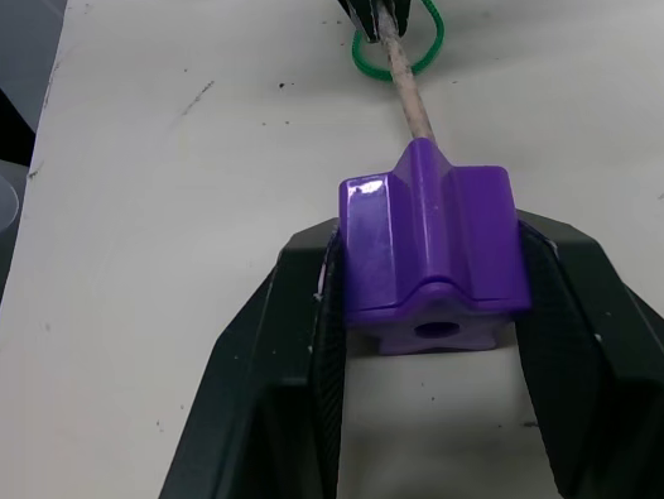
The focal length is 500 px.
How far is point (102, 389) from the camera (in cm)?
9.1
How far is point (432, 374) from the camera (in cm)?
9.0
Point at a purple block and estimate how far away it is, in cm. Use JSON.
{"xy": [434, 276], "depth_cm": 7.3}
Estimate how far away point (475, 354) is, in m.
0.091
